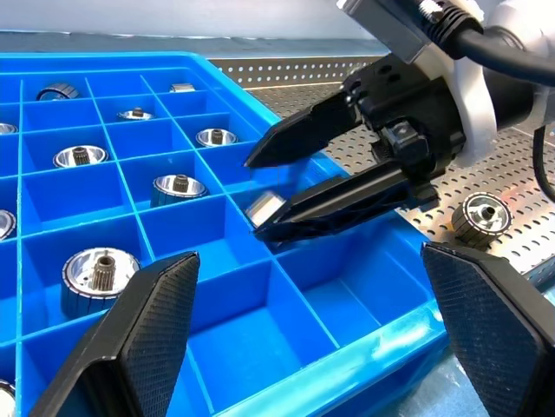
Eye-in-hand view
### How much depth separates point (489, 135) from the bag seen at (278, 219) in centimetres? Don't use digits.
can't see any bag

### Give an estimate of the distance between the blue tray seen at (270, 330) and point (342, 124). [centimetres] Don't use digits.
thirteen centimetres

